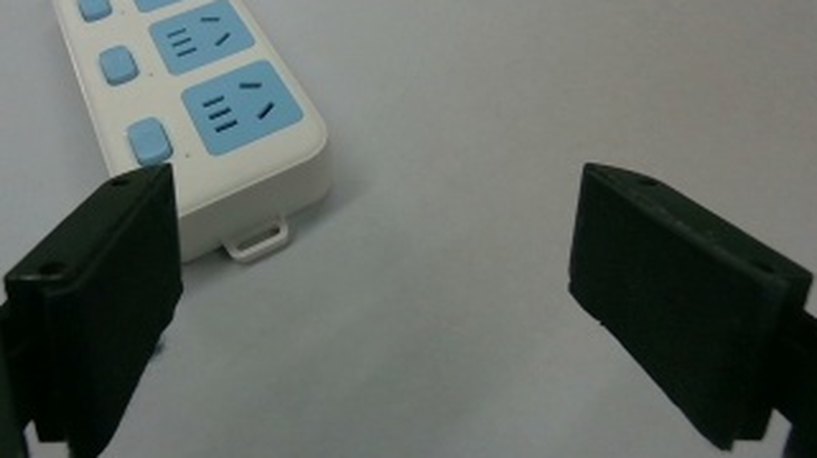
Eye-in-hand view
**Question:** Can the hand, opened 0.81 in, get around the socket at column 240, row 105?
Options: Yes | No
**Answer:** No

